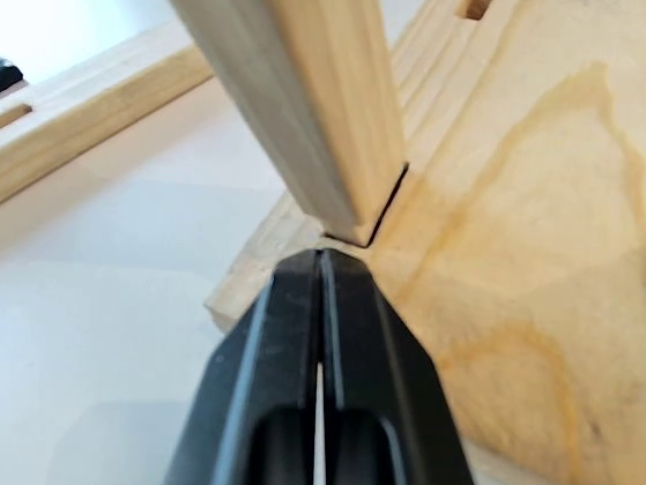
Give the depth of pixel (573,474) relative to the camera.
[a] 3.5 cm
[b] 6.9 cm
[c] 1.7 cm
b

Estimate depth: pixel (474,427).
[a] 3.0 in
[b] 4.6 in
a

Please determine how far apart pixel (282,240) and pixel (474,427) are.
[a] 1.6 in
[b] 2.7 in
b

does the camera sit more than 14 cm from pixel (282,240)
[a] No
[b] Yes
a

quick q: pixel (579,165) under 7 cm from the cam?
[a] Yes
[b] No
b

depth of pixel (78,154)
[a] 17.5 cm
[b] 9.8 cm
a

